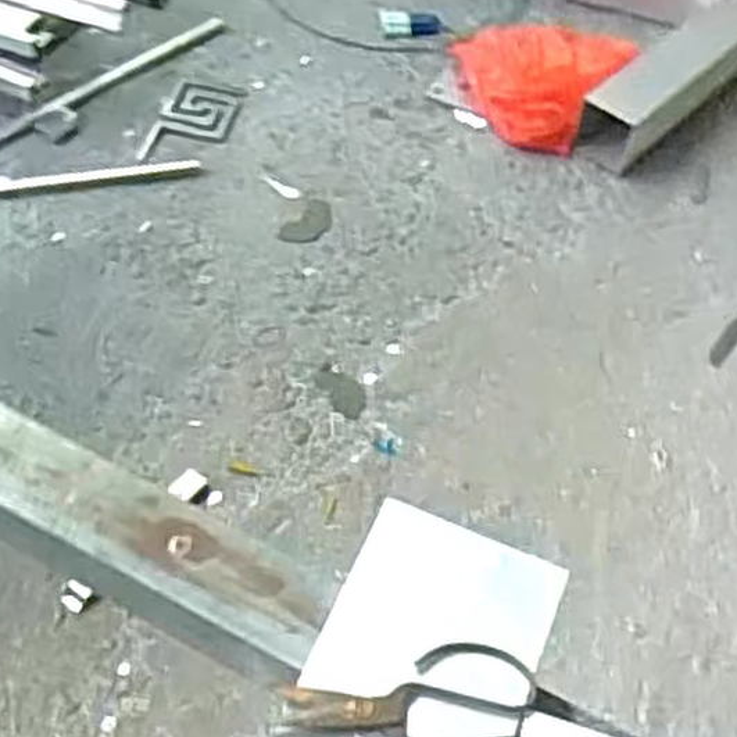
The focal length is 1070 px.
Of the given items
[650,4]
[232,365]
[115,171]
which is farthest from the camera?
[650,4]

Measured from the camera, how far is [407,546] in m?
0.80

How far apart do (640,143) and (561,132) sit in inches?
5.39

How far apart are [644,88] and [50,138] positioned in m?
1.04

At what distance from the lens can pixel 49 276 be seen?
1.59 meters

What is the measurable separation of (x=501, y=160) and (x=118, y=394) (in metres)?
0.79

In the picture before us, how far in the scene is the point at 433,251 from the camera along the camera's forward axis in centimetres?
170.9

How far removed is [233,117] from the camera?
1868 mm

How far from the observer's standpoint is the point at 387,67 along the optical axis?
1996 mm

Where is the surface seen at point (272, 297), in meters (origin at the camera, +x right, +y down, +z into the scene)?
(-0.144, -0.106, 1.609)

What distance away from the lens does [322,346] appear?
5.135 ft

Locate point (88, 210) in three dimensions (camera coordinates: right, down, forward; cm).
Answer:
(-44.2, -24.9, 168.3)

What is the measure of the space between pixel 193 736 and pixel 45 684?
0.18 m

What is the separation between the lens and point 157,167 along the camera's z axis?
1760mm

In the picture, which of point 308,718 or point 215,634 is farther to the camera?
point 215,634

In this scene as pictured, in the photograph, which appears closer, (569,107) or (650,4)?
(569,107)

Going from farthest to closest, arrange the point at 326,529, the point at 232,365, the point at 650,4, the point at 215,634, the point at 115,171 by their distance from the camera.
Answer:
the point at 650,4, the point at 115,171, the point at 232,365, the point at 326,529, the point at 215,634

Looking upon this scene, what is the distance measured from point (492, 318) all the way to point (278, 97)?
0.62 m

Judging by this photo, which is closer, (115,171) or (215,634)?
(215,634)

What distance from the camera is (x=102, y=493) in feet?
2.86

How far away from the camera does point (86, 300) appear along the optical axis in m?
1.57

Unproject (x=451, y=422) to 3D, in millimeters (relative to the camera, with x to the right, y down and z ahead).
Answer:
(116, 76, 1490)

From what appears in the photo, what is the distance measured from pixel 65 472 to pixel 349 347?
0.73 meters
